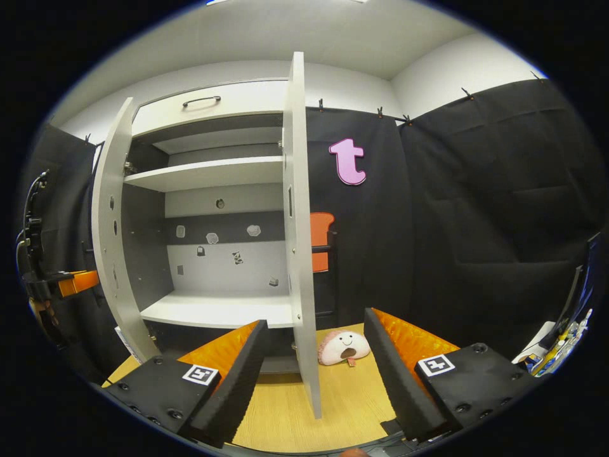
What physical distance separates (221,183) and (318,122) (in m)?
0.63

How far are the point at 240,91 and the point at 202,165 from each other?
0.25m

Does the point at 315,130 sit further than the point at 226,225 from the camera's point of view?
Yes

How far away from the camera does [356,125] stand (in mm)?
927

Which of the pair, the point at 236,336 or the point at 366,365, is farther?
the point at 366,365

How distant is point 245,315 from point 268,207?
395mm

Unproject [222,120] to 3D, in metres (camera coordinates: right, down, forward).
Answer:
(-0.206, -0.305, 0.409)

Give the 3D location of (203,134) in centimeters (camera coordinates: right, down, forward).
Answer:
(-29.2, -30.8, 47.4)

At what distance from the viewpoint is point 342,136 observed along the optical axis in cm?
90.9

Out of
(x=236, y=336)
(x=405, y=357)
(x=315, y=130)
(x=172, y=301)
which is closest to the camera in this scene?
(x=405, y=357)

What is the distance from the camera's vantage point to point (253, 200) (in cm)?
66.5

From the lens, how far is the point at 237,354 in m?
0.09

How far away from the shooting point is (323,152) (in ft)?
2.91

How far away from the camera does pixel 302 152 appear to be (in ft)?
0.65

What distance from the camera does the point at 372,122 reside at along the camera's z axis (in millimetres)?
953

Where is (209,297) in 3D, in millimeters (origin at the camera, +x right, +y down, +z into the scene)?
(-311, 250, 572)

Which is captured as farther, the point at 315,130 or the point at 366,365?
the point at 315,130

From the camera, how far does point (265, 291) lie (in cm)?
65.1

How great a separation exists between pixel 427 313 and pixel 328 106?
1.40 m

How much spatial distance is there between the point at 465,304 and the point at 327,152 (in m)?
1.06

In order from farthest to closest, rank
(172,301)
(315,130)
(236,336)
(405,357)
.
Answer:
(315,130), (172,301), (236,336), (405,357)

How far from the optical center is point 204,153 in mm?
602

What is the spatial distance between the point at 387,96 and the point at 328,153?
83.8 centimetres
